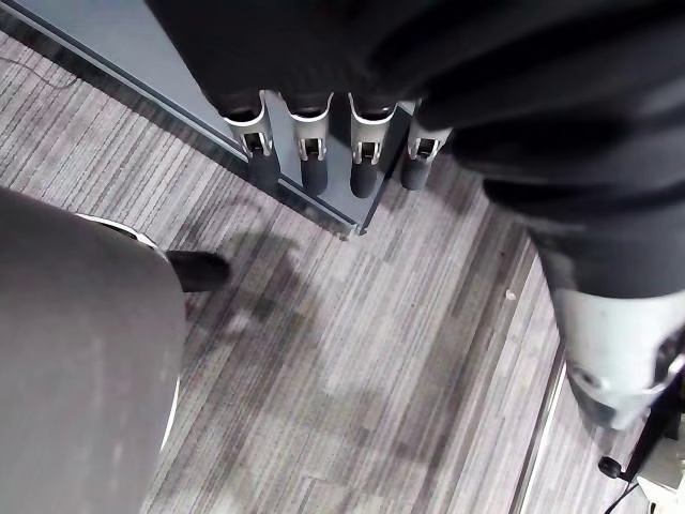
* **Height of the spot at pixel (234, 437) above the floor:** 0 inches.
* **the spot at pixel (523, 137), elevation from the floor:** 23 inches.
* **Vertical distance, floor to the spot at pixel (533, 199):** 22 inches.
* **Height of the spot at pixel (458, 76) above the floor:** 22 inches.
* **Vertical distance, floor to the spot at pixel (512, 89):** 23 inches.
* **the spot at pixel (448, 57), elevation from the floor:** 22 inches.
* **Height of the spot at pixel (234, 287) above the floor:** 0 inches.
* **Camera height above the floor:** 24 inches.
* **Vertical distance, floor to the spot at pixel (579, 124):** 23 inches.
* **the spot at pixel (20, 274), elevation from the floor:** 18 inches.
